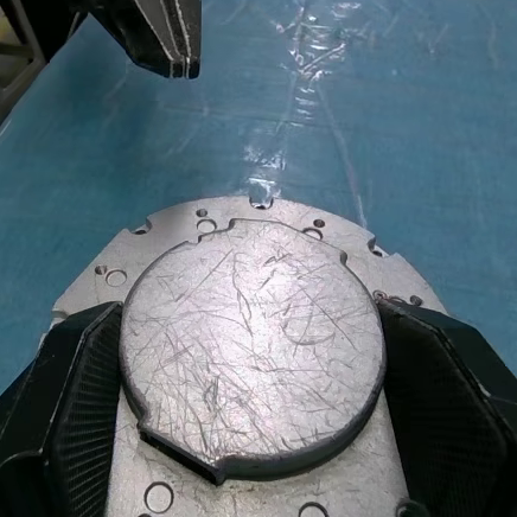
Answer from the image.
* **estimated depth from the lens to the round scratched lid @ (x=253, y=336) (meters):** 0.090
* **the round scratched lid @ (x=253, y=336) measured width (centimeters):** 5.1
